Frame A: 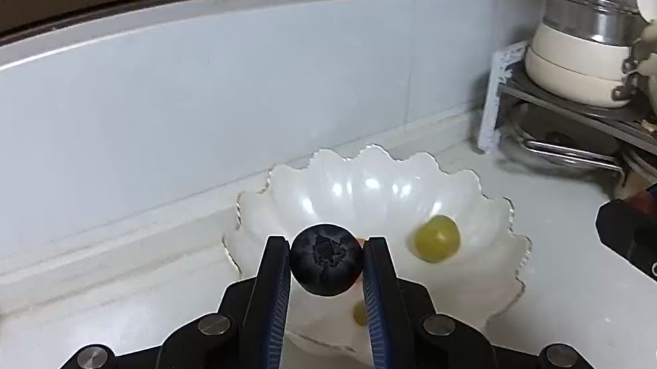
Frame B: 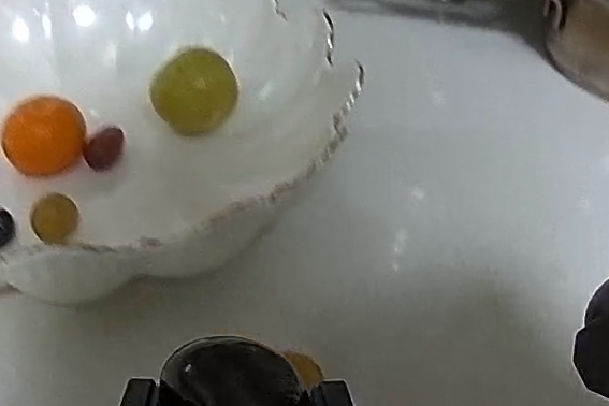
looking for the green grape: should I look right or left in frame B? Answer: Left.
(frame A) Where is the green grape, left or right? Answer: Right.
